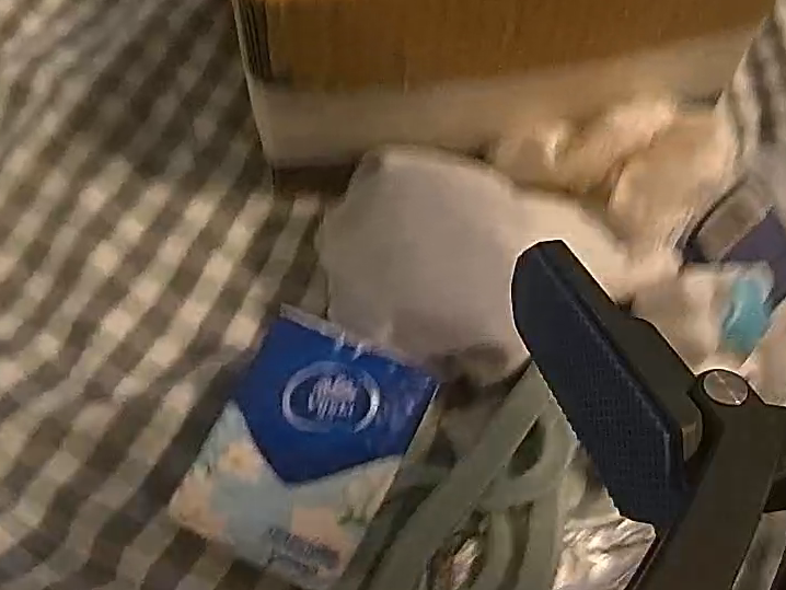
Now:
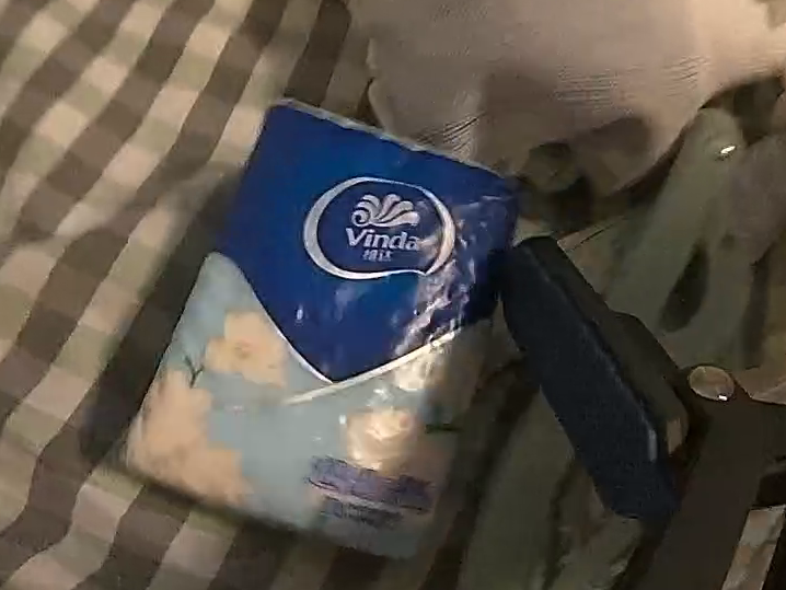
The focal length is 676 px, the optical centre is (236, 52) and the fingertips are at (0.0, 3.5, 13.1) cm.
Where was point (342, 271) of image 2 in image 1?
[302, 425]
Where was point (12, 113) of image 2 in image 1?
[83, 314]
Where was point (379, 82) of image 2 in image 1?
[333, 305]
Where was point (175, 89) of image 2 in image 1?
[195, 302]
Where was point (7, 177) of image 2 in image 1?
[80, 356]
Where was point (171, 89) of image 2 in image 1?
[192, 302]
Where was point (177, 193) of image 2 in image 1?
[195, 372]
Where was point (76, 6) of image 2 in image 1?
[127, 238]
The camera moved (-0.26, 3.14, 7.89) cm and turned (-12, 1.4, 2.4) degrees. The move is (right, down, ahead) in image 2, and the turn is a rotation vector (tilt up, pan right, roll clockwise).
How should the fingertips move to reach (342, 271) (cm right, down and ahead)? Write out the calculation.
In image 1: (302, 425)
Lens distortion: too large to triangulate
Depth ~ 10.5 cm
Right of the camera ~ 1.7 cm
Down from the camera ~ 3.6 cm
From the fingertips = (right, down, depth) - fingertips = (1.7, 3.6, 10.5) - (0.0, 3.5, 13.1) = (1.7, 0.1, -2.6) cm
Would closing now pinch that exact spot? maybe
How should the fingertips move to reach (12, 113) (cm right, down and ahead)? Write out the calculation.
In image 1: (83, 314)
Lens distortion: noticeable, but triangulation still works here
Corrected for the turn = (83, 314) rotated by (12, -1.4, -2.4) degrees = (82, 168)
Parallax in x = 82 - 12 = 70 px
Pixels from centre = 82 - 236 = -154 px
Depth = (focal length * move right - pixels from centre * move ahead) / parallax = (676 * (-0.26) - (-154) * 7.89) / 70 = (-175.76 - (-1215.06)) / 70 = 1039.3 / 70 = 14.8 cm
Right of the camera ~ -5.1 cm
Down from the camera ~ 1.4 cm
From the fingertips = (right, down, depth) - fingertips = (-5.1, 1.4, 14.8) - (0.0, 3.5, 13.1) = (-5.1, -2.1, 1.7) cm
Would closing now pinch that exact spot? no
